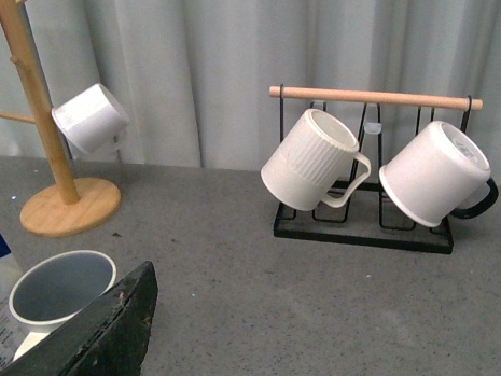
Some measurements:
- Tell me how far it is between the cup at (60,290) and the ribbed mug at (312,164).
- 27.5cm
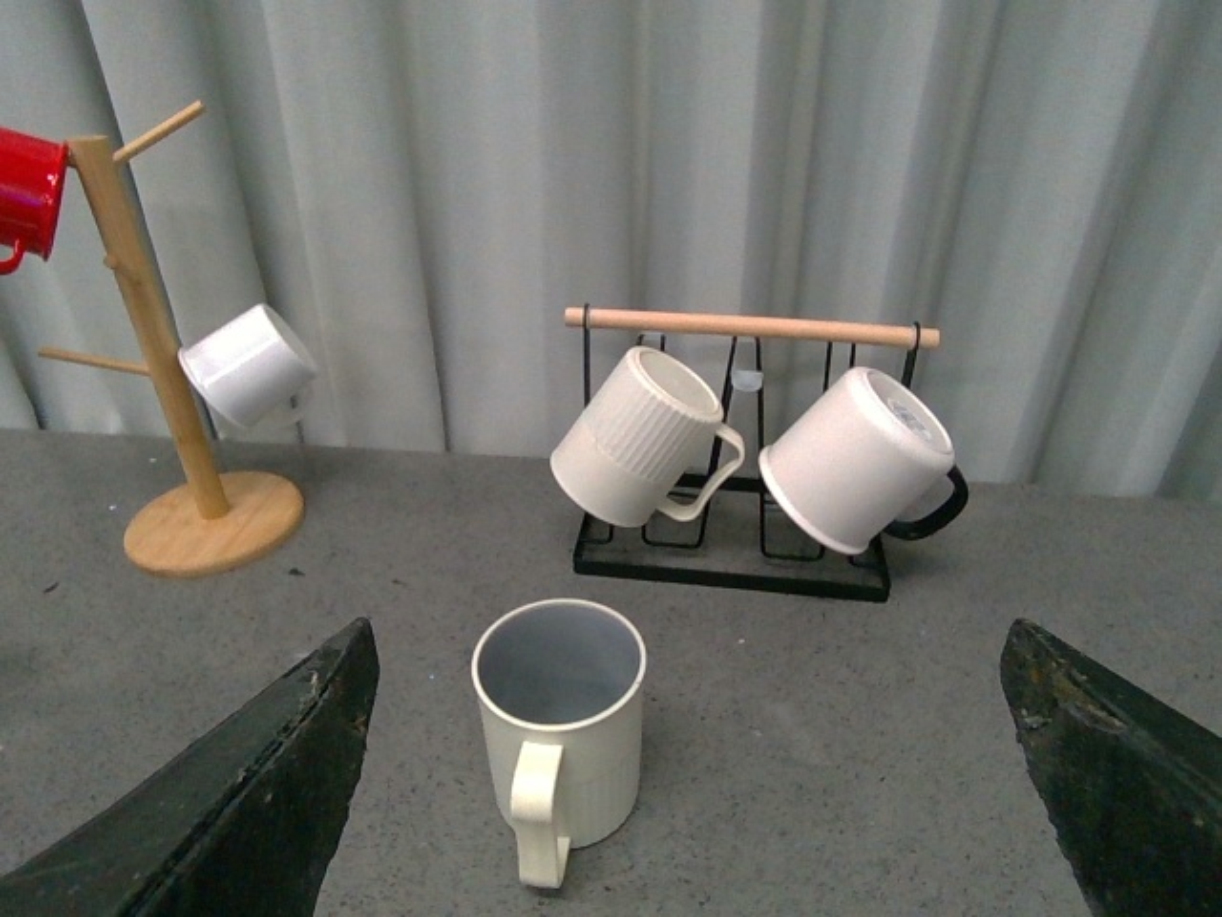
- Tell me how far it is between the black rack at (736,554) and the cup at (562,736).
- 28.3cm
